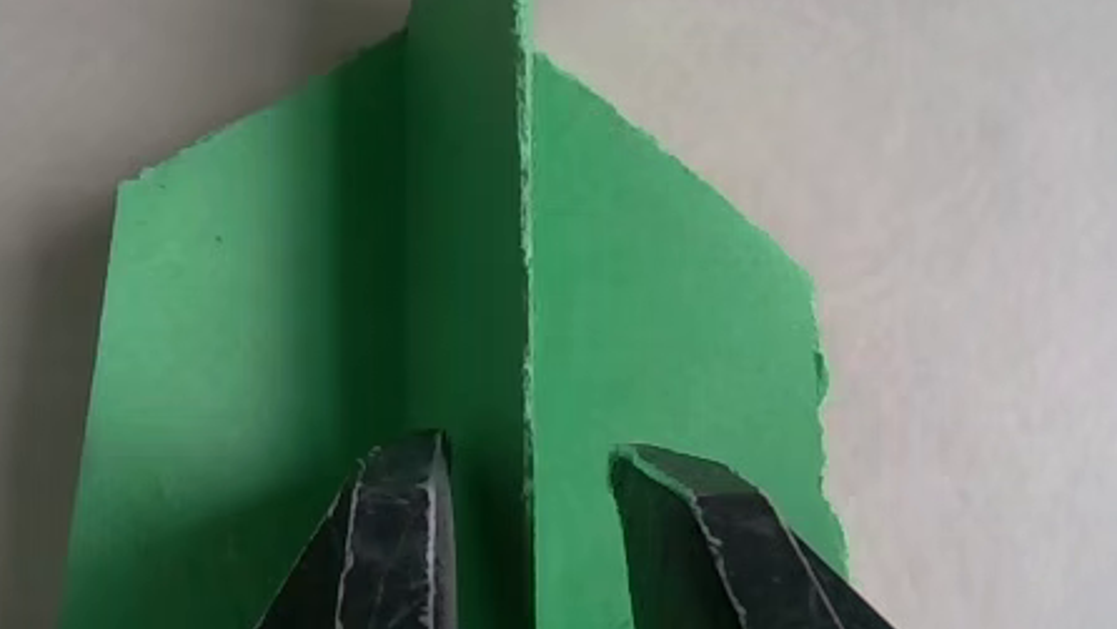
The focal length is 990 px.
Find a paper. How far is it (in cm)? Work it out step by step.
Pixel: (582, 254)
Edge pixels: (103, 309), (814, 410)
Size in pixels = √((814 − 103)² + (410 − 309)²) = 718 px
Physical size ≈ 9.5 cm
Distance = focal length × physical size / size in pixels = 990 × 9.5 / 718 = 13.1 cm
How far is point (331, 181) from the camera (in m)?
0.130
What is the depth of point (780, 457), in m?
0.135
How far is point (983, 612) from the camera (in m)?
0.134
